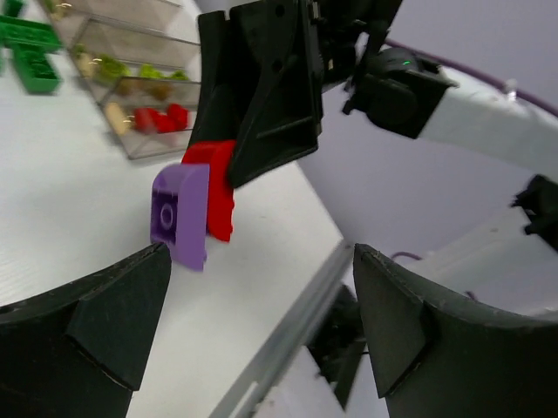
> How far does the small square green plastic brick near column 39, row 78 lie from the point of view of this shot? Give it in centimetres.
around 36 cm
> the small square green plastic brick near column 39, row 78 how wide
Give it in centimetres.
around 3 cm
